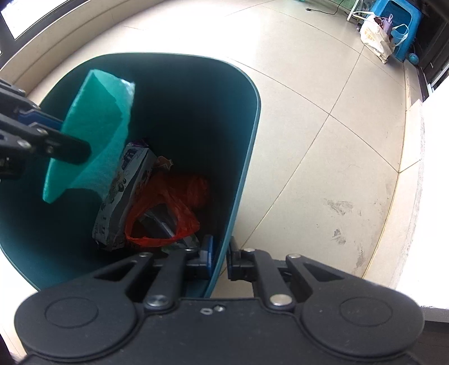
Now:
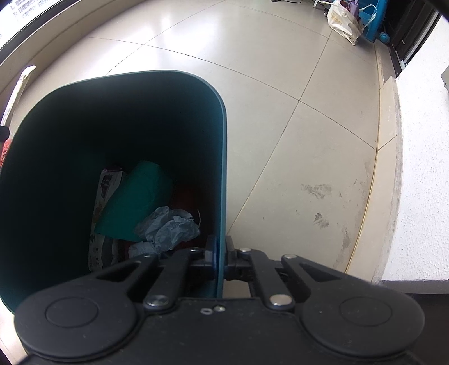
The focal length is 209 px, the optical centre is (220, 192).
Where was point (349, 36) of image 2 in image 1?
[380, 53]
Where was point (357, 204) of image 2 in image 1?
[375, 224]
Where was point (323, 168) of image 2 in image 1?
[346, 184]
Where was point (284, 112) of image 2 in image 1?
[314, 123]
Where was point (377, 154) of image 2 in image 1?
[398, 176]
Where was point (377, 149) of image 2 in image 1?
[398, 172]
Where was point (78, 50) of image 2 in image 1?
[109, 37]
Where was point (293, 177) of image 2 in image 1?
[317, 190]
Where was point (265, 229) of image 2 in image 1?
[285, 239]
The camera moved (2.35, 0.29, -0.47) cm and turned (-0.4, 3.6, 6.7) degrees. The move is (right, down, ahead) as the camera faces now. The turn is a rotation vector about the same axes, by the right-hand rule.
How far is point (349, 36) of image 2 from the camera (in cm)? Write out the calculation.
Match in image 1: (380, 53)
Lens distortion: too large to triangulate
Depth ≈ 70.1 cm
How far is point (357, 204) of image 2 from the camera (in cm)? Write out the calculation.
Match in image 1: (375, 224)
Lens distortion: too large to triangulate
Depth ≈ 43.6 cm
